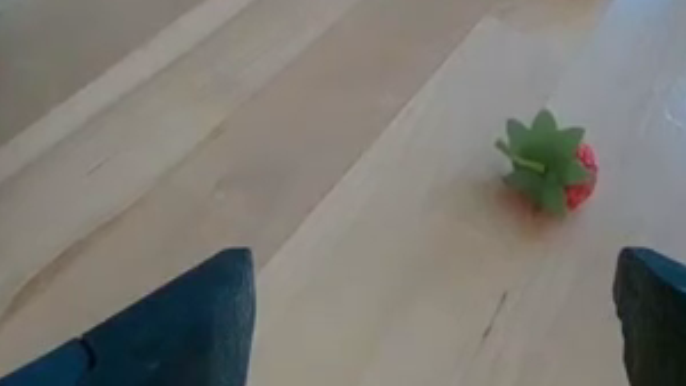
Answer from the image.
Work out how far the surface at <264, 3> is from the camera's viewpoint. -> 0.335 m
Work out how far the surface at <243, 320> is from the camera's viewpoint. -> 0.104 m
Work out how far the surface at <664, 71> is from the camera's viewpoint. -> 0.391 m
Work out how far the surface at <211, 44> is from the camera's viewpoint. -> 0.312 m
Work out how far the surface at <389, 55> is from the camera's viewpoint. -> 0.339 m
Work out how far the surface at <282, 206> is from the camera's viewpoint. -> 0.278 m
